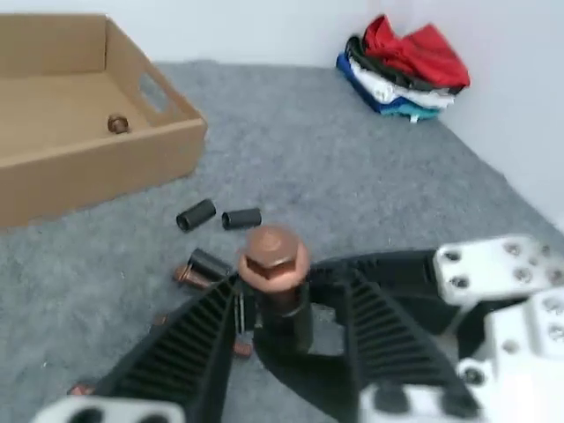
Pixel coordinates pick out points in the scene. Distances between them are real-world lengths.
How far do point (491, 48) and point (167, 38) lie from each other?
1.647 ft

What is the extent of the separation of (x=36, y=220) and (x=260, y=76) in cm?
39.4

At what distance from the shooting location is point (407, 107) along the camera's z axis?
2.210 ft

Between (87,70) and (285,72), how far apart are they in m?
0.300

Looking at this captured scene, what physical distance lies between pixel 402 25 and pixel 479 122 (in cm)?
23.2

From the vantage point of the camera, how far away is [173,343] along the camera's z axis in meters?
0.095

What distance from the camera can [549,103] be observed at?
0.590m

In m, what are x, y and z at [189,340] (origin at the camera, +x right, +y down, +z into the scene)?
(-0.022, 0.031, 0.096)

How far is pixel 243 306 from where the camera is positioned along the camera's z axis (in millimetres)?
117

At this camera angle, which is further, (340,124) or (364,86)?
(364,86)

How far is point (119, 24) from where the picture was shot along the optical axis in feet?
1.551

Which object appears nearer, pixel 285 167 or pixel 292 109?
pixel 285 167

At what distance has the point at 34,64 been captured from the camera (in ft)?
1.328

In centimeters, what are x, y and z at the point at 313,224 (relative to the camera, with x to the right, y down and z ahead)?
(3.4, 1.4, 42.2)

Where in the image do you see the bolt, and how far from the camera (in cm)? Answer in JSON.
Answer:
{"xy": [274, 256], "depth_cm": 10.8}

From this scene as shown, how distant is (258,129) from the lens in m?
0.504

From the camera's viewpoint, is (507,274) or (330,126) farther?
(330,126)

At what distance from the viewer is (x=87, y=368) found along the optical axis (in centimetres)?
25.7
